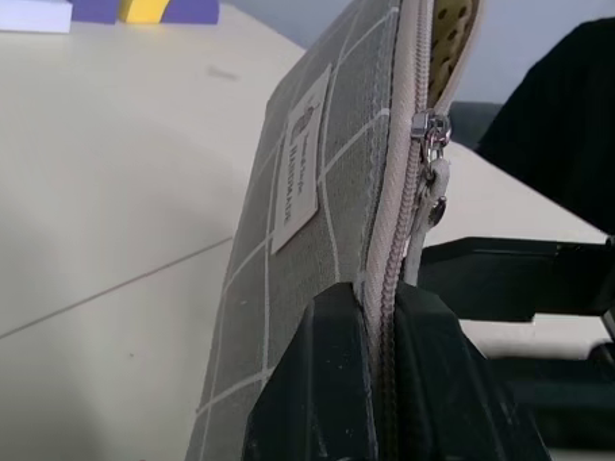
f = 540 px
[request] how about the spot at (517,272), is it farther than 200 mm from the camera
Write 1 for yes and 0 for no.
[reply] 0
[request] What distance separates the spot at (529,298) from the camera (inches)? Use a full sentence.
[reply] The camera sees the spot at (529,298) at a depth of 6.1 in.
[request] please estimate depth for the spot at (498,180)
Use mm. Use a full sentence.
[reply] Measured from the camera, the spot at (498,180) is 712 mm away.
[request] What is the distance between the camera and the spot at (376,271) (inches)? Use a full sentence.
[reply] In this image, the depth of the spot at (376,271) is roughly 3.3 in.
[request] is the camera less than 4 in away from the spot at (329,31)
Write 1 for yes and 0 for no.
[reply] 0
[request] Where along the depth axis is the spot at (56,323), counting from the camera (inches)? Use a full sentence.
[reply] Seen from the camera, the spot at (56,323) lies at a depth of 8.6 in.
